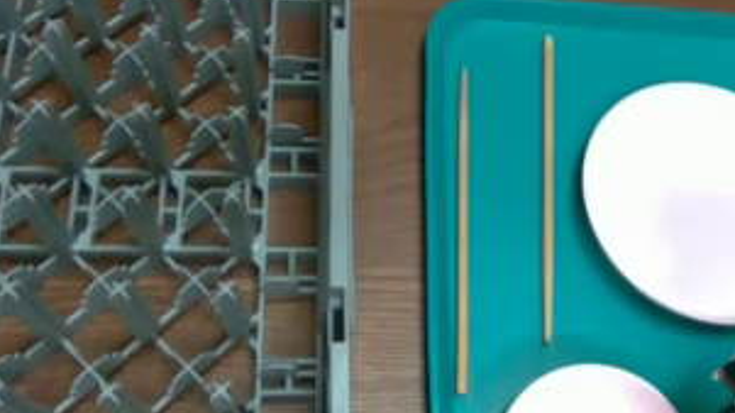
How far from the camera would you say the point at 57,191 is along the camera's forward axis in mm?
512

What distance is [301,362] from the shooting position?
47.2cm

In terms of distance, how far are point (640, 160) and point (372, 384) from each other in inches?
9.80

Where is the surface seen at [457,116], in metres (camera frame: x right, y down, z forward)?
(0.065, -0.064, 0.564)

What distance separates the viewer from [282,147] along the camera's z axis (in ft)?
1.75

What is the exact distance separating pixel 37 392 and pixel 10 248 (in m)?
0.09

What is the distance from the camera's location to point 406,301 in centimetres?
51.0

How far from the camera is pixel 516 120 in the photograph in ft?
1.86

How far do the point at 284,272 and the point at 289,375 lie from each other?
0.216 ft

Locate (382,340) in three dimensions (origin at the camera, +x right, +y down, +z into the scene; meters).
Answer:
(0.010, 0.085, 0.499)

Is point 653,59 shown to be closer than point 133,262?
No

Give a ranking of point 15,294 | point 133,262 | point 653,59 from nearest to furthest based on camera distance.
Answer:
point 15,294 → point 133,262 → point 653,59

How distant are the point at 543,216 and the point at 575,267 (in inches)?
1.65

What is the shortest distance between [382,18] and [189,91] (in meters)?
0.15

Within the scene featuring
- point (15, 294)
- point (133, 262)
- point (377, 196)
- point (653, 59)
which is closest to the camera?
point (15, 294)

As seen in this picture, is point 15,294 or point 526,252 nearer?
point 15,294

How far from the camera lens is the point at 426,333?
0.50 m

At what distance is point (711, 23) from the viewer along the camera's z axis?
0.60 metres

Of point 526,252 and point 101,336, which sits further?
point 526,252

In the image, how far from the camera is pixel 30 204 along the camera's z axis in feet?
1.57

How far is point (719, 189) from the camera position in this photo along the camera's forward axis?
0.55 metres

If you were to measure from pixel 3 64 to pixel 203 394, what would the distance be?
0.845 feet

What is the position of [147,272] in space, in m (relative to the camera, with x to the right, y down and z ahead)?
(-0.130, 0.040, 0.496)
